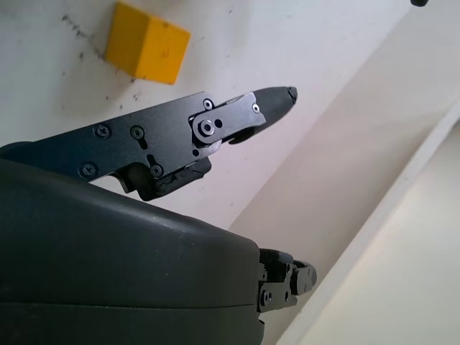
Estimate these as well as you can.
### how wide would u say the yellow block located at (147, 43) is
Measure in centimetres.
approximately 6.4 cm

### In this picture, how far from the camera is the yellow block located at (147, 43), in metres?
approximately 0.220 m

